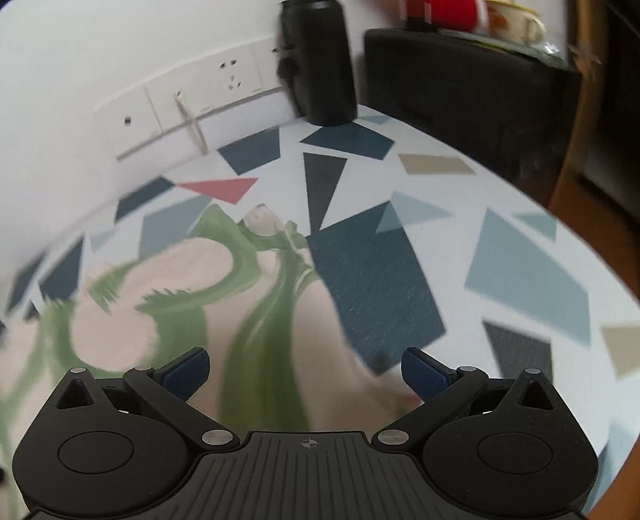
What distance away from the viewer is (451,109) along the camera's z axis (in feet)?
1.233

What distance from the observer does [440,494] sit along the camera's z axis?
3.9 centimetres

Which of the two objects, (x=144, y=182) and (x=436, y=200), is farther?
(x=144, y=182)

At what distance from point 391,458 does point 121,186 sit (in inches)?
20.88

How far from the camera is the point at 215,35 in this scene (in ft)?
1.017

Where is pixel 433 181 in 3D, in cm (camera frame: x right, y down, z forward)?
(14.4, -11.1, 30.8)

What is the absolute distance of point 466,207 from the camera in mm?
273

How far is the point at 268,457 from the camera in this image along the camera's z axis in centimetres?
5.0

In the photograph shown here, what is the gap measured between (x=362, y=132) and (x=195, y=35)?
29.4 centimetres

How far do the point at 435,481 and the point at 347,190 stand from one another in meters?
0.311

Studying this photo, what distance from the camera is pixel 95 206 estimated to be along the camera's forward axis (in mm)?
414

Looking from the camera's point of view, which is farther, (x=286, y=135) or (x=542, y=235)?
(x=286, y=135)

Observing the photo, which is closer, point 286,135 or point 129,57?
point 129,57

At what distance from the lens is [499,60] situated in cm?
25.4

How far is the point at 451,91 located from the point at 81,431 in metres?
0.523

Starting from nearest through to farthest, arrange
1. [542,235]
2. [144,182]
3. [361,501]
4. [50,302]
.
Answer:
1. [361,501]
2. [542,235]
3. [50,302]
4. [144,182]

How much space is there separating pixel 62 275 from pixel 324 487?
0.480 meters

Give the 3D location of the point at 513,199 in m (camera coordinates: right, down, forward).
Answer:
(0.231, -0.089, 0.271)

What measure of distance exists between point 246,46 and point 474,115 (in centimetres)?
35.6

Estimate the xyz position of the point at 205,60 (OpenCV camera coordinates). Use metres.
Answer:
(-0.148, -0.318, 0.332)

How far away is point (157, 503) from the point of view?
1.40 inches

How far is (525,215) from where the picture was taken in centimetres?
25.3

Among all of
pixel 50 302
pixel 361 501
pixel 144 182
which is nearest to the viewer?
pixel 361 501
